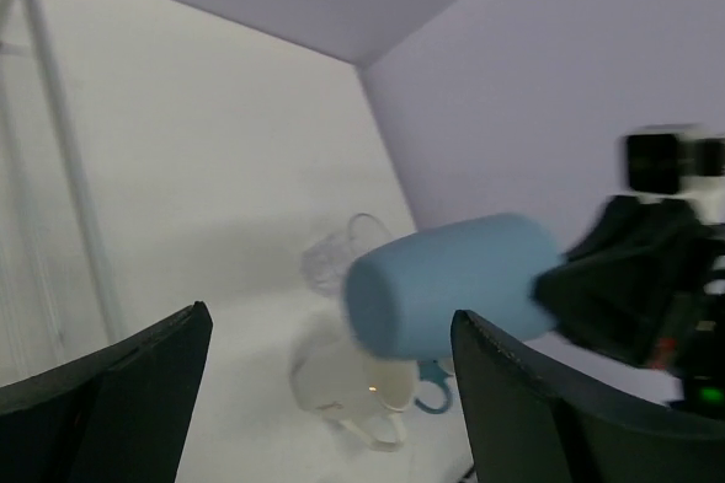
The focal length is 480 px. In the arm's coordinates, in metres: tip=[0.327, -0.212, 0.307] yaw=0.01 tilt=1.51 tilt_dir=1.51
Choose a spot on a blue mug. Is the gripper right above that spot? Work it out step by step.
Blue mug: at (405, 288)
Spot straight below the gripper: (15, 451)
Gap right in the image ≈ 0.064 m
Gap up in the image ≈ 0.046 m
Image right, in the arm's axes = (cos(yaw), sin(yaw)) = (cos(0.01), sin(0.01)) = (1.000, 0.010)
Image up, in the arm's axes = (-sin(yaw), cos(yaw)) = (-0.010, 1.000)
Move = gap right * image right + gap up * image up = 0.064 * (1.000, 0.010) + 0.046 * (-0.010, 1.000) = (0.064, 0.047) m
New position = tip + move = (0.327, -0.212) + (0.064, 0.047) = (0.391, -0.165) m
Length of the move = sqrt(0.064^2 + 0.047^2) = 0.079 m
Lined up (within 0.02 m)? 0.079 >= 0.02, so no
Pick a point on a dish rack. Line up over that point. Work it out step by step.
Dish rack: at (36, 300)
Spot straight below the gripper: (15, 451)
Gap right in the image ≈ -0.025 m, after correcting for the viewing angle (in raw pixels, the point is right of the landing spot)
Gap up in the image ≈ 0.103 m
Image right, in the arm's axes = (cos(yaw), sin(yaw)) = (cos(0.01), sin(0.01)) = (1.000, 0.010)
Image up, in the arm's axes = (-sin(yaw), cos(yaw)) = (-0.010, 1.000)
Move = gap right * image right + gap up * image up = -0.025 * (1.000, 0.010) + 0.103 * (-0.010, 1.000) = (-0.026, 0.103) m
New position = tip + move = (0.327, -0.212) + (-0.026, 0.103) = (0.301, -0.109) m
Length of the move = sqrt((-0.026)^2 + 0.103^2) = 0.106 m
Already lined up (within 0.02 m)? 0.106 >= 0.02, so no
